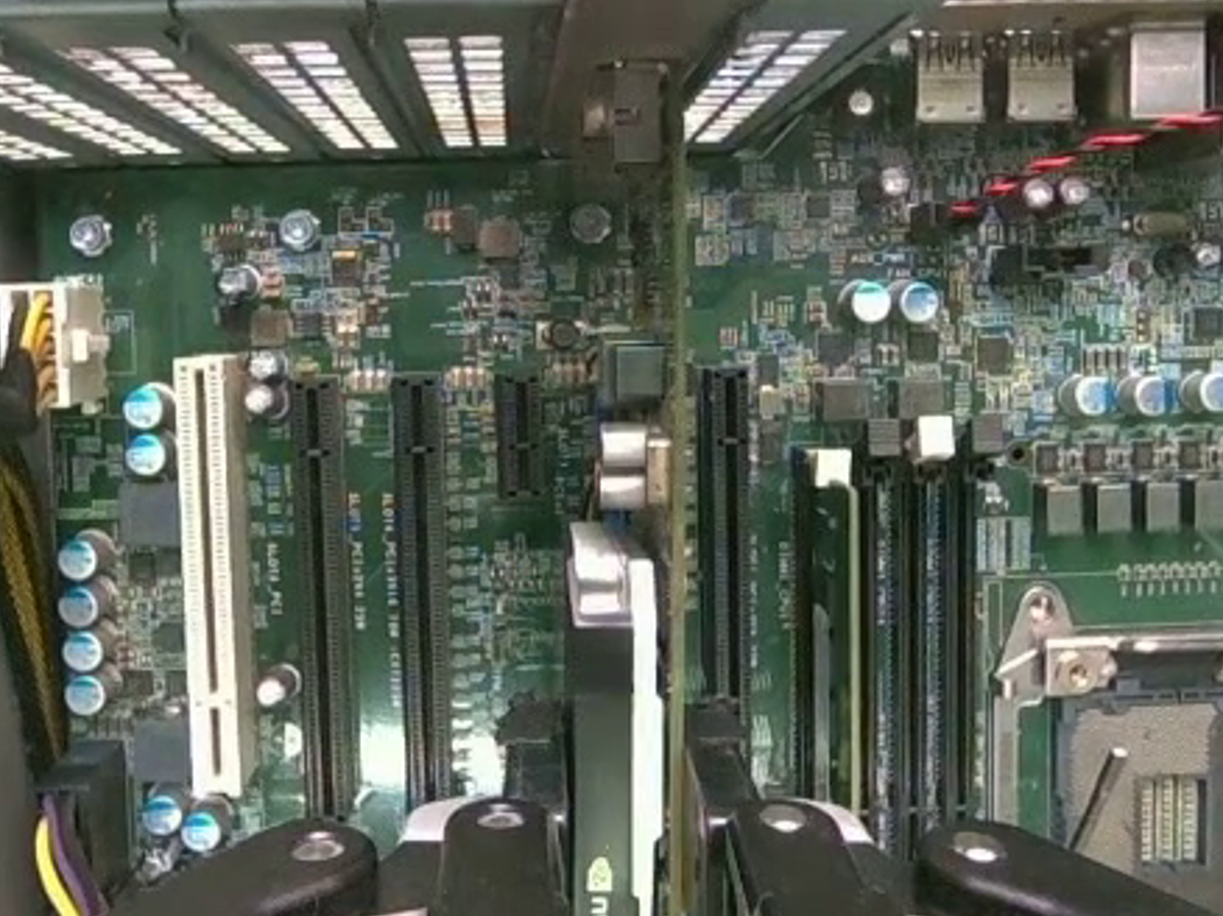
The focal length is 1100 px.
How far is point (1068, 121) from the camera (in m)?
0.216
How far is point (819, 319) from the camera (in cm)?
22.7
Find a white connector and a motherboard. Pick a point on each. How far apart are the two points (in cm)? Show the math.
White connector: at (210, 383), depth ~ 21.0 cm
Motherboard: at (1042, 439), depth ~ 22.9 cm
Gap across the image ~ 16.8 cm
Depth gap = 22.9 - 21.0 = 1.9 cm
Straight-line distance = sqrt(gap across the image**2 + depth gap**2) = sqrt(16.8**2 + 1.9**2) = 16.9 cm
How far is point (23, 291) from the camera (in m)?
0.197
